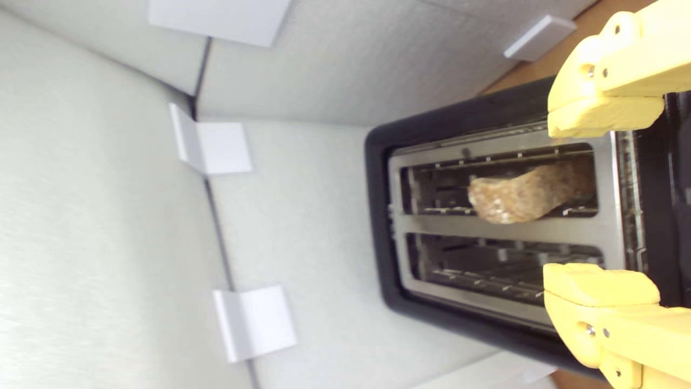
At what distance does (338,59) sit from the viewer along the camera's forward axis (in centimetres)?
43.8

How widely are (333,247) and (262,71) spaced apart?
0.237m

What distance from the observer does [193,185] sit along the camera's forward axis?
43.7cm

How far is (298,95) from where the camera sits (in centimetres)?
48.8

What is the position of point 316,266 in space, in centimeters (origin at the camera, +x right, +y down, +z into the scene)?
(-2.2, 8.3, 50.9)

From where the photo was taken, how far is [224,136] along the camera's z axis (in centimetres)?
48.2

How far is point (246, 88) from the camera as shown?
0.458 m

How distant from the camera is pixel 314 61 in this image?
43.5cm

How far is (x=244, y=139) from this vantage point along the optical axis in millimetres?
497

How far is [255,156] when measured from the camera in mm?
503

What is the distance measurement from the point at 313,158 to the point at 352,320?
222mm

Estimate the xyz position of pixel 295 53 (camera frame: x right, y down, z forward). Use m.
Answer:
(-0.040, -0.155, 0.420)

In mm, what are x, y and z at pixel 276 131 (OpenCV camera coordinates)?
(-75, -93, 526)

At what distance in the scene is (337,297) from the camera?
1.664 ft

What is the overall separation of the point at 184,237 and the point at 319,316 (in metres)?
0.189
